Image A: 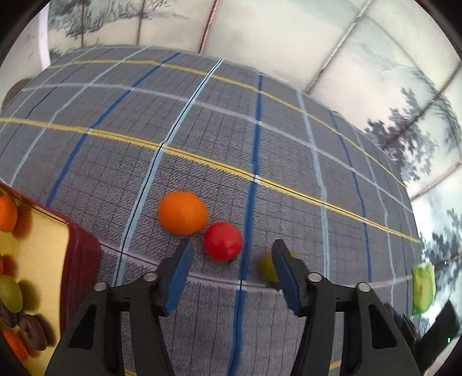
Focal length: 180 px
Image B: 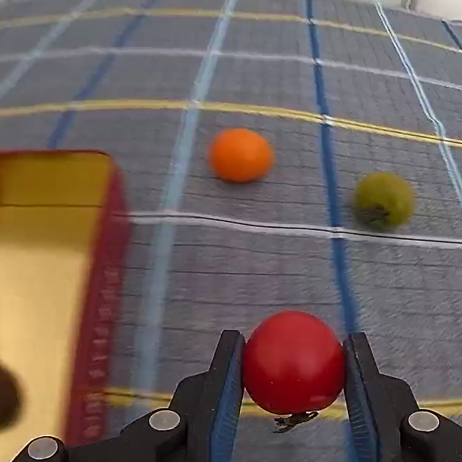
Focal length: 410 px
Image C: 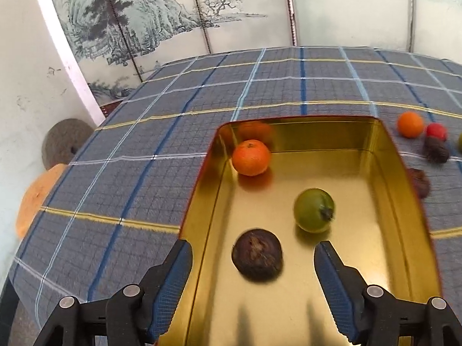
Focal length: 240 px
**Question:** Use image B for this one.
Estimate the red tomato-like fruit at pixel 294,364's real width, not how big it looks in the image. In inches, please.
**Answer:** Approximately 1.1 in

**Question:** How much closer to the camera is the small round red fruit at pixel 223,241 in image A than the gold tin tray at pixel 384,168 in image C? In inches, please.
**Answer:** 3.2 in

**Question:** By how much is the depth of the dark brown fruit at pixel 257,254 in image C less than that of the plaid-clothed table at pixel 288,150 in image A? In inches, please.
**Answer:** 2.8 in

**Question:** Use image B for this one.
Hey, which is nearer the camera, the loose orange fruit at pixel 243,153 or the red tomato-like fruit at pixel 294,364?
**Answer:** The red tomato-like fruit

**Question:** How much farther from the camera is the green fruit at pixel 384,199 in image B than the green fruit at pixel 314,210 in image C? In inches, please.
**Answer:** 2.3 in

